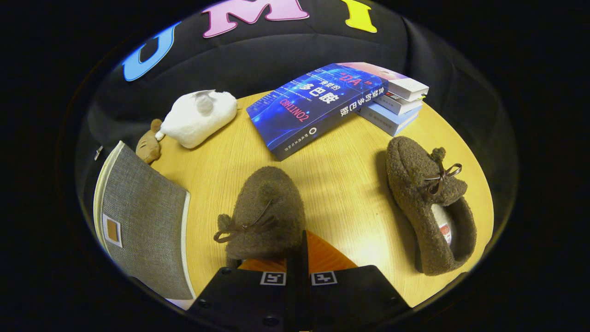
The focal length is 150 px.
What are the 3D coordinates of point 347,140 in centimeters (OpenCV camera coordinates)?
(8.8, -6.5, 26.0)

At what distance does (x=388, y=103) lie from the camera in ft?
0.79

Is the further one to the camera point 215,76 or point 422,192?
point 215,76

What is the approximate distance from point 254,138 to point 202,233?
227 mm

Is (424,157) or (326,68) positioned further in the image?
(326,68)

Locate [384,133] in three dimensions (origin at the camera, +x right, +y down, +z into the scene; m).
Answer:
(0.172, -0.090, 0.262)

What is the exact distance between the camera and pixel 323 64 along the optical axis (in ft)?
1.41

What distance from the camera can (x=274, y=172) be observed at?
16.2 centimetres

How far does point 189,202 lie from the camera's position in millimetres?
221

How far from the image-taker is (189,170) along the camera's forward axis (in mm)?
269

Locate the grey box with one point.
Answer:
[143,221]

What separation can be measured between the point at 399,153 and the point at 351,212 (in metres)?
0.11

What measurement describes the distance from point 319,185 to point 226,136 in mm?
253

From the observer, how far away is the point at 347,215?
0.593 ft

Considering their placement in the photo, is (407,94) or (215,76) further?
(215,76)

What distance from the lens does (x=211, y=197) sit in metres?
0.23

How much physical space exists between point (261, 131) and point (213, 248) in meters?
0.23

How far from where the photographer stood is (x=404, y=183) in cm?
14.1
